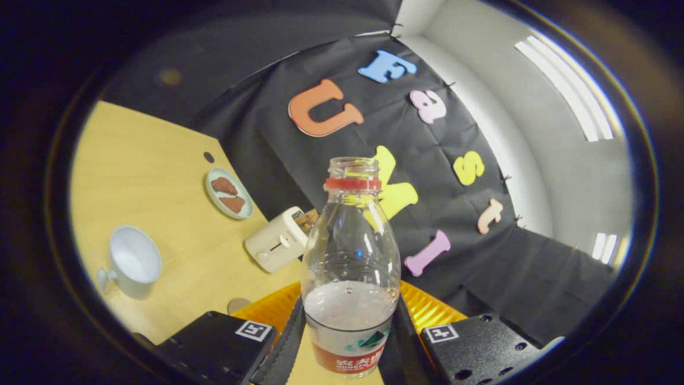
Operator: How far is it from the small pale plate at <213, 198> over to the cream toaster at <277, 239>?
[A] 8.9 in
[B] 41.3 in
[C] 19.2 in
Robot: A
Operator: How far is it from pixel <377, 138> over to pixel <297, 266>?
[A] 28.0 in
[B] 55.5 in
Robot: A
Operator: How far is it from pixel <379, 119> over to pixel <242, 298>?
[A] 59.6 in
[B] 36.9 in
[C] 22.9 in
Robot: B
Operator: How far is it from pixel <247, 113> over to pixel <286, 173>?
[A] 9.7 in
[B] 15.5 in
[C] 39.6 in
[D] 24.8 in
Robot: B
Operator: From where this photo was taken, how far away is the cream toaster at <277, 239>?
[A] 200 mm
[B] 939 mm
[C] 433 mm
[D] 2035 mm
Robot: C
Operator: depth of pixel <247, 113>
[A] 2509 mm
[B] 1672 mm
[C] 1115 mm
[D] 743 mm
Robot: D
